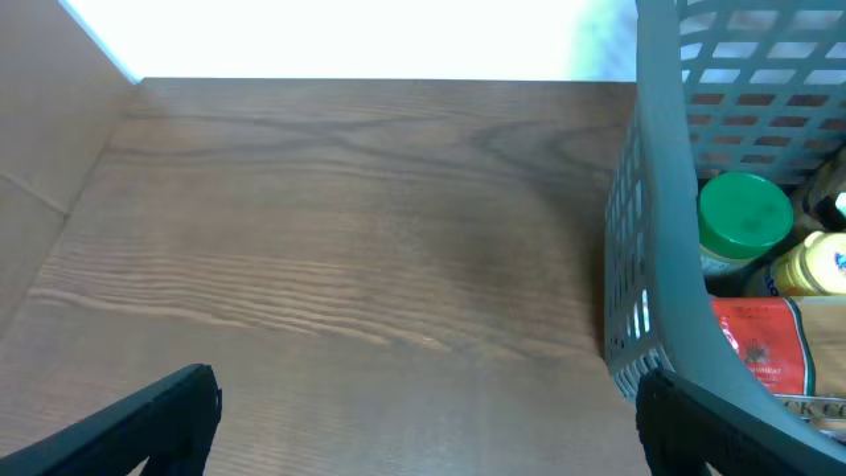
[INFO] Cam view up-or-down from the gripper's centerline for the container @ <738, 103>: Up
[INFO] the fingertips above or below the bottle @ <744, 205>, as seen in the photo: Below
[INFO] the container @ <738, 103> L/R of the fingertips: Right
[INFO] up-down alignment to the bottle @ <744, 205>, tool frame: 0.050 m down
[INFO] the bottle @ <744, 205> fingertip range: 0.347 m
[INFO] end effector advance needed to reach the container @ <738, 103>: 0.278 m
